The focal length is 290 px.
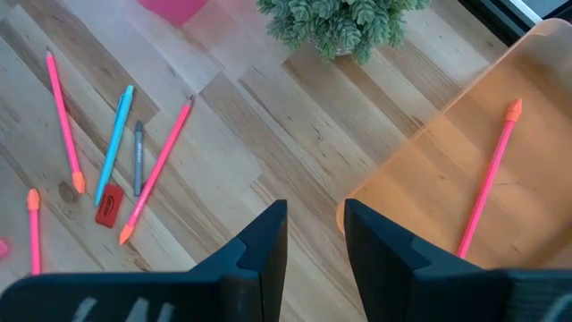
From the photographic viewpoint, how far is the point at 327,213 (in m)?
0.317

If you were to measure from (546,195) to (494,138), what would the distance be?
3.05 inches

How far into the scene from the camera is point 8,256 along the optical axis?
0.349 meters

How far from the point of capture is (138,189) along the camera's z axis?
1.101 feet

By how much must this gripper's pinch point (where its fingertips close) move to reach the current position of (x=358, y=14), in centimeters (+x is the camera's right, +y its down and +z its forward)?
(3.9, -12.7, 10.4)

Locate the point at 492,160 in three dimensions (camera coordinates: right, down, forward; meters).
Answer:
(0.208, -0.001, 0.298)

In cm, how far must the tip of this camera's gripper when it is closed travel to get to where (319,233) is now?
21.8

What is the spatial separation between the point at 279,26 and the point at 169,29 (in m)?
0.168

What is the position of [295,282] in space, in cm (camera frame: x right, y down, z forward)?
(0.4, 13.3, 31.8)

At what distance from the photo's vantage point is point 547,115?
29.6cm

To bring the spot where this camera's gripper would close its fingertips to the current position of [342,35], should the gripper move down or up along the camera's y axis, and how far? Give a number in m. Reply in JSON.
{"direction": "up", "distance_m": 0.116}

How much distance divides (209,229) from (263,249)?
28.2 centimetres

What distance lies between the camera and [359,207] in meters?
0.096

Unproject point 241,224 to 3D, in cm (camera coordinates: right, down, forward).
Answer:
(-5.6, 7.2, 32.6)

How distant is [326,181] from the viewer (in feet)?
1.045

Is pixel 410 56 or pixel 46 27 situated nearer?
pixel 410 56

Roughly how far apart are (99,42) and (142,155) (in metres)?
0.150

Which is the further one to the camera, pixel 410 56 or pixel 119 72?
pixel 119 72

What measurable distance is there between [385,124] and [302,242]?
15.8 centimetres

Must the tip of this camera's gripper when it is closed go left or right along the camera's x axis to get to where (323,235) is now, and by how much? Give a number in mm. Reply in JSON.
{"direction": "right", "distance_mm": 24}

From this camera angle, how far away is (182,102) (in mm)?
337

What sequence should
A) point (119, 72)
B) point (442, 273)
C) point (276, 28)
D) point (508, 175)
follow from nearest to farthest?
point (442, 273)
point (276, 28)
point (508, 175)
point (119, 72)

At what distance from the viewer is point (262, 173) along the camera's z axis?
0.326 metres

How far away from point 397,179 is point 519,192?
12.5 cm

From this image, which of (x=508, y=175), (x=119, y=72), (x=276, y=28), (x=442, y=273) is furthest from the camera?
(x=119, y=72)

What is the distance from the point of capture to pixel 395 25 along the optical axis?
0.768 feet
